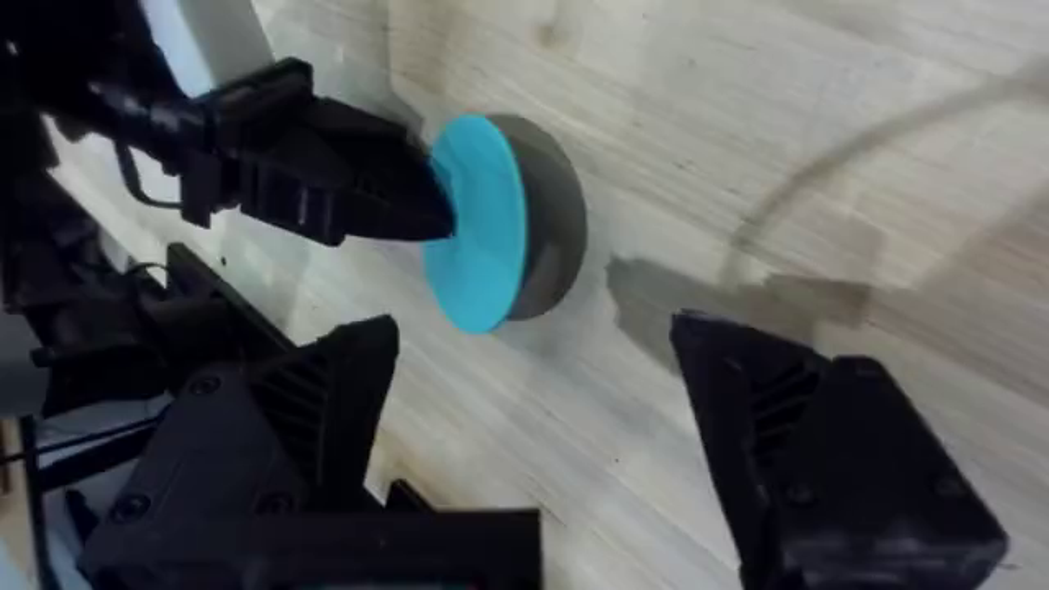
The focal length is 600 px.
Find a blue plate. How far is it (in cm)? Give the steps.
Position in the image: (476, 261)
Edge pixels: (468, 332), (486, 119)
Apparent size = √((486 − 468)² + (332 − 119)²) = 214 px
Actual size ≈ 11.2 cm
Distance = focal length × actual size / apparent size = 600 × 11.2 / 214 = 31.4 cm
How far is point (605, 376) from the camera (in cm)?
31.5
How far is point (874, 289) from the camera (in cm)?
23.1
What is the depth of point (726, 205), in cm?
25.8
